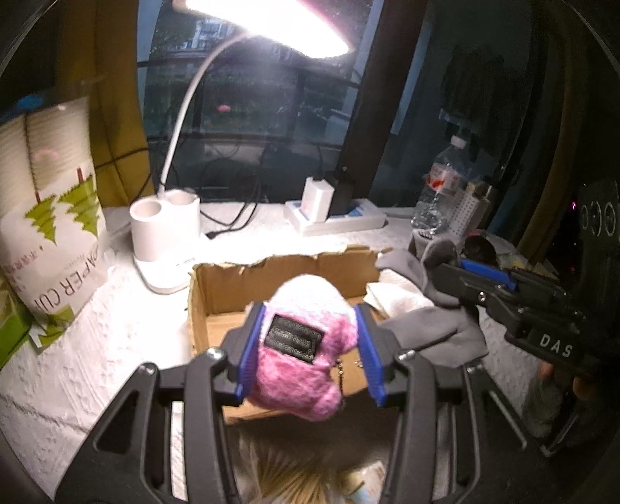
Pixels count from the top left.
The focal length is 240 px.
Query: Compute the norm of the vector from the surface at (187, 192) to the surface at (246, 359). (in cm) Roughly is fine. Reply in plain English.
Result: Approximately 25 cm.
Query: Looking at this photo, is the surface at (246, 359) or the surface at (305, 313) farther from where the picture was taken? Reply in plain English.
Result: I think the surface at (305, 313).
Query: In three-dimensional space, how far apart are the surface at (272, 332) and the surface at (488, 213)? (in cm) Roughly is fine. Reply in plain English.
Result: Around 69 cm.
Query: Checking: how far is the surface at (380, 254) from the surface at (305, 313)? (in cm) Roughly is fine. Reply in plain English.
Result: About 18 cm, straight-line.
